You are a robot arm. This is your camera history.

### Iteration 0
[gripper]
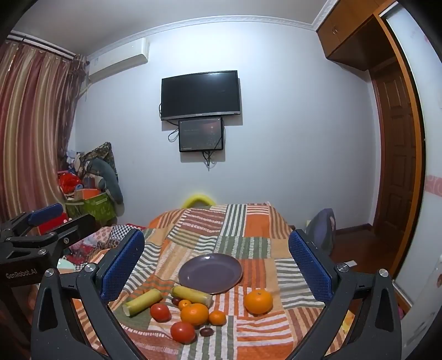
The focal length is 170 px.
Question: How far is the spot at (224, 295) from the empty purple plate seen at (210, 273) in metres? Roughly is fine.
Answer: 0.1

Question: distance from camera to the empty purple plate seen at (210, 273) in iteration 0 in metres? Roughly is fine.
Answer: 0.5


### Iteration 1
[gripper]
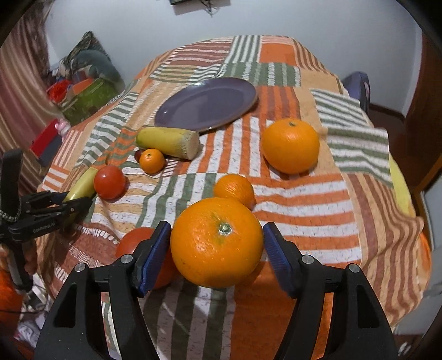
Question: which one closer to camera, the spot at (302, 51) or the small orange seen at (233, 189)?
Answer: small orange seen at (233, 189)


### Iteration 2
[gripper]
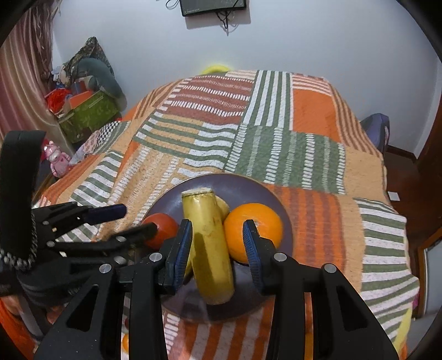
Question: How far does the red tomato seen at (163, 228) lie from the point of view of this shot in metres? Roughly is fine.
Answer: 0.2

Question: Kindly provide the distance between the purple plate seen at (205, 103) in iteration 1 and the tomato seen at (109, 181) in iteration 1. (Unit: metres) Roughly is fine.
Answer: 0.2

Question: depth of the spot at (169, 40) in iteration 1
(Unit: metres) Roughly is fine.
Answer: 1.0


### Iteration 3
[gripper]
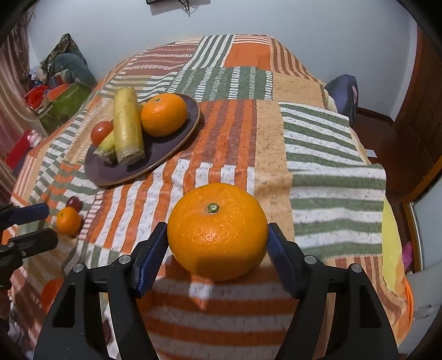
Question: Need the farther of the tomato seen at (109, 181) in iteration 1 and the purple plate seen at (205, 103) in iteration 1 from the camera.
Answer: purple plate


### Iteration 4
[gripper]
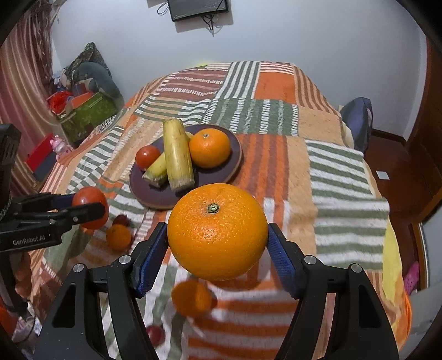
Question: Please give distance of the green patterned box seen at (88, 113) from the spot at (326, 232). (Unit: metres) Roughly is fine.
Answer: 1.7

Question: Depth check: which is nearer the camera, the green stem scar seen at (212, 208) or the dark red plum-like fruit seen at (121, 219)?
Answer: green stem scar

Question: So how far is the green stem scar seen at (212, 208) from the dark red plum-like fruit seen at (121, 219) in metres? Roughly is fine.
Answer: 0.2

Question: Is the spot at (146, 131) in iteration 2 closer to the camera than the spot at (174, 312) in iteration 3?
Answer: no

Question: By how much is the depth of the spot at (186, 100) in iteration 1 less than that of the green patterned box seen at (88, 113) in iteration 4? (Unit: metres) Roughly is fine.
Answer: 0.8

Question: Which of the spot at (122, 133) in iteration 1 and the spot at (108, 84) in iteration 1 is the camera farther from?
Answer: spot at (108, 84) in iteration 1

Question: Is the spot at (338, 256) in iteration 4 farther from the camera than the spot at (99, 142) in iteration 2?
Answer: no

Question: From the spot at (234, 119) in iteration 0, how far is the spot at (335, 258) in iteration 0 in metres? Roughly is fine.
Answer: 1.6

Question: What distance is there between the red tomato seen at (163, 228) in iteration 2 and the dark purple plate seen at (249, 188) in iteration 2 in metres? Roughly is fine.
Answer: 0.1

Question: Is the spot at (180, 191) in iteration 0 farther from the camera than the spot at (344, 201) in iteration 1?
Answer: yes

